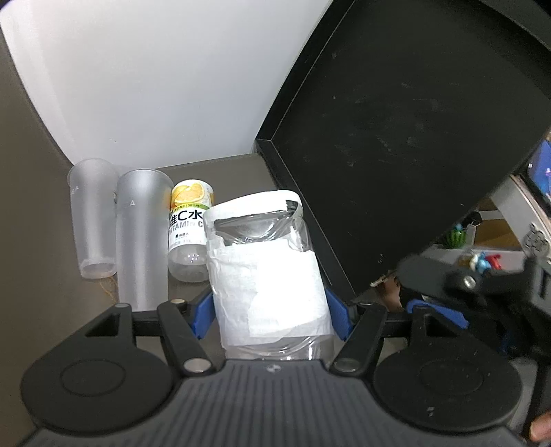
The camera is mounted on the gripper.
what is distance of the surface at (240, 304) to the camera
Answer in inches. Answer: Approx. 4.5in.
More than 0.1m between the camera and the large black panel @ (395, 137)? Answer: Yes.
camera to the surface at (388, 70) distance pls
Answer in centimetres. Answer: Approx. 26.6cm.
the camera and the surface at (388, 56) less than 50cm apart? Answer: Yes.
